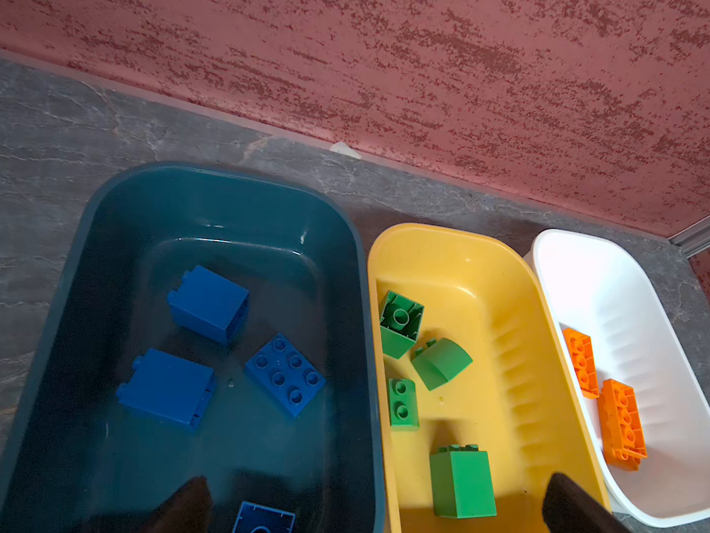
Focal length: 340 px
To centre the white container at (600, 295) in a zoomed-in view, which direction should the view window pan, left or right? right
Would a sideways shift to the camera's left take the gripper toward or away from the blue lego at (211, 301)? toward
